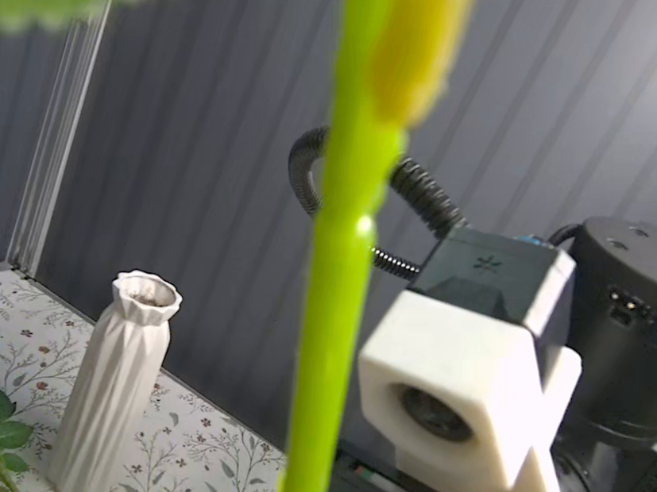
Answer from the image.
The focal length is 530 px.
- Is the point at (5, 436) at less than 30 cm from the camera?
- no
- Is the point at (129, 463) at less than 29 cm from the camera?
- no
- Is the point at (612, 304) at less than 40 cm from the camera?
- yes
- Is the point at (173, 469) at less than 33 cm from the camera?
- no
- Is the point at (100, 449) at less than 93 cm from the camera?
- yes
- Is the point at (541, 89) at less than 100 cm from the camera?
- yes
